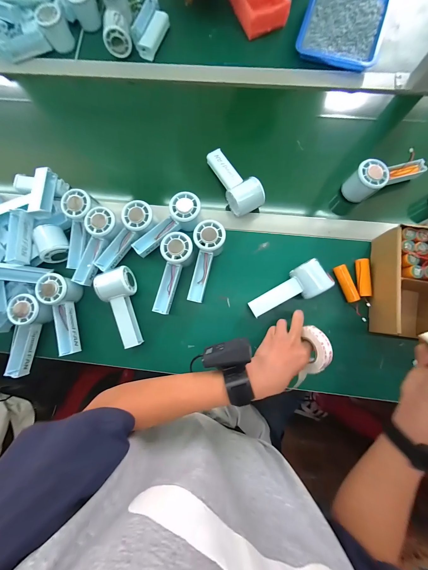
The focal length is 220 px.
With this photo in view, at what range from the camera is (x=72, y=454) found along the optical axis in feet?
0.755

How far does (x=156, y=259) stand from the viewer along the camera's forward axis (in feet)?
1.493

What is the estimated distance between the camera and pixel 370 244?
0.434m

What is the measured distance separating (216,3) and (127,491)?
37.53 inches

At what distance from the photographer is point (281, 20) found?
19.55 inches

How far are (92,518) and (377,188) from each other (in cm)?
59.8

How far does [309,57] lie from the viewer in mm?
489

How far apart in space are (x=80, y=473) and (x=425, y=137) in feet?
5.262

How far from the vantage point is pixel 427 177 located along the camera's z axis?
1065mm

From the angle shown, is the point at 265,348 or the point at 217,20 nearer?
the point at 265,348

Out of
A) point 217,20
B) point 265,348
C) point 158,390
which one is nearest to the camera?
point 158,390

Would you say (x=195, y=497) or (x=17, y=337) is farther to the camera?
(x=17, y=337)

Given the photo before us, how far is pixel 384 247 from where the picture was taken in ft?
1.289

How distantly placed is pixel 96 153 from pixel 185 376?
186.0cm

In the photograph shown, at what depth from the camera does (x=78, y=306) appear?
1.489 feet

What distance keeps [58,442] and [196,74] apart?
2.486 feet

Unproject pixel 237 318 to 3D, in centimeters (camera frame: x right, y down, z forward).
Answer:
(4.7, 6.8, 44.2)

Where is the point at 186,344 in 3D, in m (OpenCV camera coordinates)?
(-0.054, 0.117, 0.432)

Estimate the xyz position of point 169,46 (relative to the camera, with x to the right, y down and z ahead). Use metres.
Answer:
(-0.107, -0.572, 0.532)

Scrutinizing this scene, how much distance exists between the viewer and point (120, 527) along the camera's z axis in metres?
0.190

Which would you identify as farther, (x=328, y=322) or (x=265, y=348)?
(x=328, y=322)

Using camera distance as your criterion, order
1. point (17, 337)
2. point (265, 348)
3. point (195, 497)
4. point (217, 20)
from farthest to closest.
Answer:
1. point (217, 20)
2. point (17, 337)
3. point (265, 348)
4. point (195, 497)

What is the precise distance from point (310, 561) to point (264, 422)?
21.3 cm
